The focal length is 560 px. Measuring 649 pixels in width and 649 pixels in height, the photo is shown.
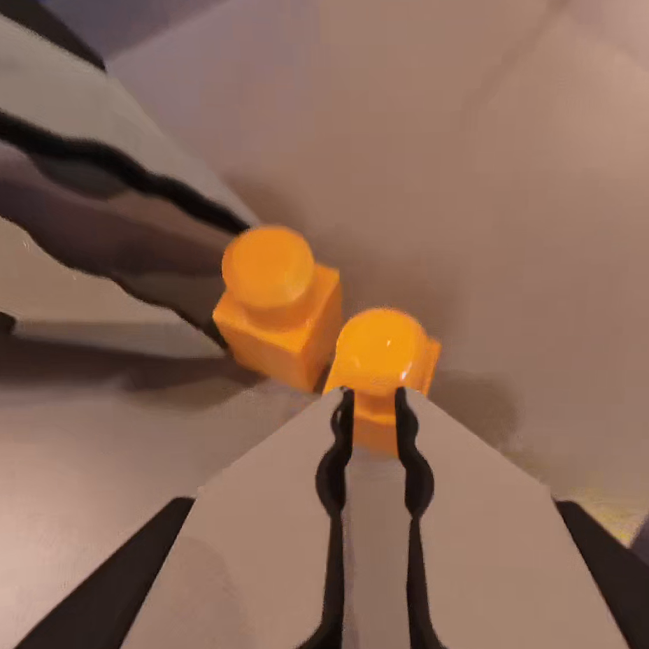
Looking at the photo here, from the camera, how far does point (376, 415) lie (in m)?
0.170

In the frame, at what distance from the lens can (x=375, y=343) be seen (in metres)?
0.164

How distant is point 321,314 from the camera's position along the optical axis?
0.185 m

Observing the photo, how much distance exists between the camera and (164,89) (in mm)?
283

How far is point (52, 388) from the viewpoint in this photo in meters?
0.222

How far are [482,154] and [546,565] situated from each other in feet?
0.700

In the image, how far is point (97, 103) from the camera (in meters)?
0.186

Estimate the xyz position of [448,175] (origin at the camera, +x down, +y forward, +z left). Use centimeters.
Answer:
(-5.9, 25.3, -5.5)

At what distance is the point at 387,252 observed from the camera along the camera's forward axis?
0.782 ft

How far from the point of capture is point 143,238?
0.249 meters

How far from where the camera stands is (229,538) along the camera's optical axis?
8.3cm

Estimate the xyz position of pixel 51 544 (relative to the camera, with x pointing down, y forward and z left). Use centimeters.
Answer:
(7.8, 19.5, 9.5)

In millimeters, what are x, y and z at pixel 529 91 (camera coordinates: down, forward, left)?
(-99, 270, -93)
